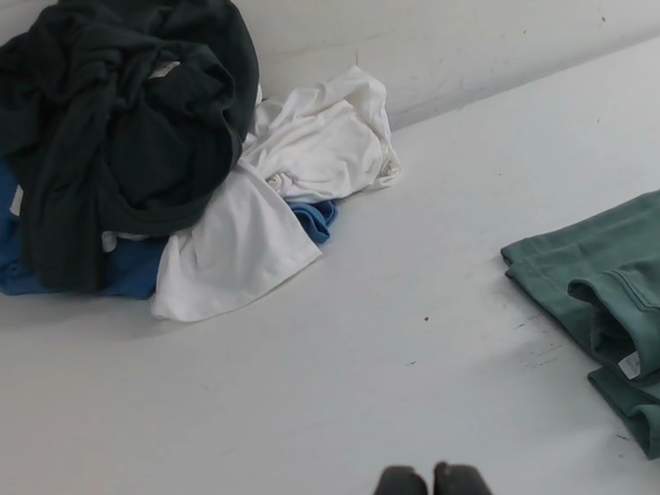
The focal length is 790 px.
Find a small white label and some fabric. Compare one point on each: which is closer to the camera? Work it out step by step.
Small white label: at (631, 363), depth ~ 46.3 cm
Fabric: at (317, 149), depth ~ 71.7 cm
Comparison: 46.3 < 71.7
Closer to the camera: small white label
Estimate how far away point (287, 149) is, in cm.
69.6
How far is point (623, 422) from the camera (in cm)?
45.5
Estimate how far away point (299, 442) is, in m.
0.507
